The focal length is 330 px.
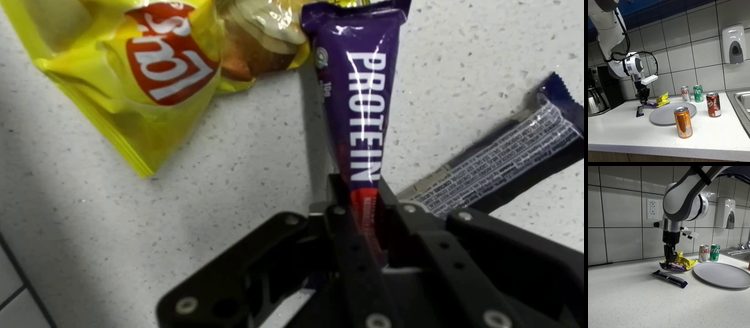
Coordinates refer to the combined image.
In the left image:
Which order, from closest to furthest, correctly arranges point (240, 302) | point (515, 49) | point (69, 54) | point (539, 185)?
point (240, 302), point (69, 54), point (515, 49), point (539, 185)

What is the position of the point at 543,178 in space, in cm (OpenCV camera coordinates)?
(13.1, 0.9, 17.6)

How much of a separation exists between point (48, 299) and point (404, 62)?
31.0cm

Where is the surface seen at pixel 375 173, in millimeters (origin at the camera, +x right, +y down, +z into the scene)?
(35, 6, 144)

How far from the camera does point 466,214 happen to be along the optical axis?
12.0 cm

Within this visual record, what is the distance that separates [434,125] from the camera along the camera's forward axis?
18.9 cm

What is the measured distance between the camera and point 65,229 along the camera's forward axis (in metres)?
0.236

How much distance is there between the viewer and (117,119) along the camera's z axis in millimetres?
154

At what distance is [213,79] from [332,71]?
0.055m

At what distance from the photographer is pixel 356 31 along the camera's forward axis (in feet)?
0.448

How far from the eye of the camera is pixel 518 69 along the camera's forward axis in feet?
0.574

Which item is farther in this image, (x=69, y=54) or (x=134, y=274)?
(x=134, y=274)

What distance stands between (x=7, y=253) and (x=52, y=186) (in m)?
0.076

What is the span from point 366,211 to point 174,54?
104 mm

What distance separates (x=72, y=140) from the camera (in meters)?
0.210

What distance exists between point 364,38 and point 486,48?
0.080m

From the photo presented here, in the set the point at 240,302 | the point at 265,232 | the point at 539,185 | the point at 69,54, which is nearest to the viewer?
the point at 240,302

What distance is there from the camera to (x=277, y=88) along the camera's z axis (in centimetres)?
18.8

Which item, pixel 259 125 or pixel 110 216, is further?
pixel 110 216

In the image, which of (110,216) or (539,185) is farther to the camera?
(110,216)

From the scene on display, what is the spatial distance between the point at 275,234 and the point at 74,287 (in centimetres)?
22.8

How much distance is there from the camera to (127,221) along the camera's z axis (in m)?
0.229

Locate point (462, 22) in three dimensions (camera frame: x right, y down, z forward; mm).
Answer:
(85, -70, 169)
